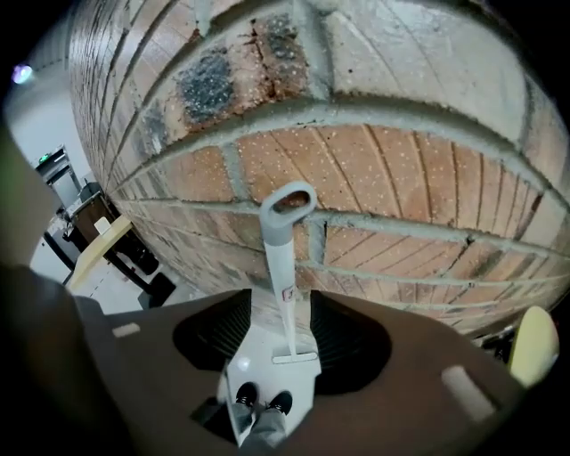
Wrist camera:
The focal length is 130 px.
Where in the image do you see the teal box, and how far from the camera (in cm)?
This photo doesn't show any teal box.
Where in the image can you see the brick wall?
(x=356, y=161)
